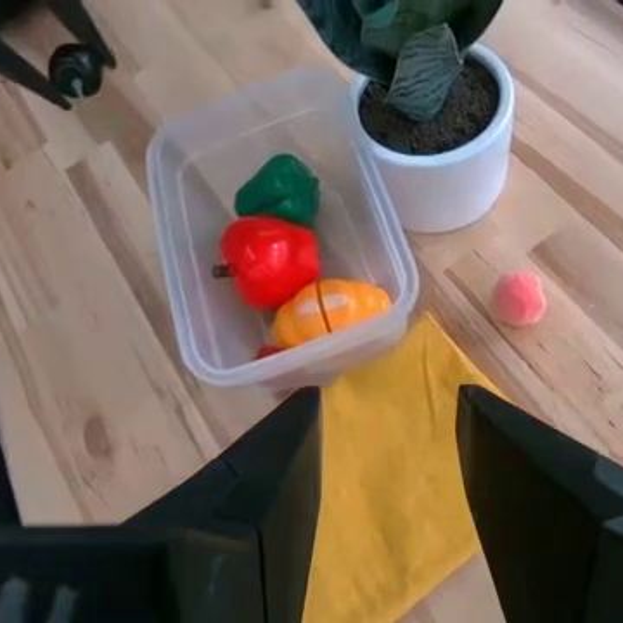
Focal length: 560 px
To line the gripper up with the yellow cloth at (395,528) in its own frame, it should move 2 centimetres right and 16 centimetres down.
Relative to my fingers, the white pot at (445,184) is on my right.
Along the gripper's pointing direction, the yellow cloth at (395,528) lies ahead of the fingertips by 14 centimetres.
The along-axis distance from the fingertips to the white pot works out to 23 centimetres.
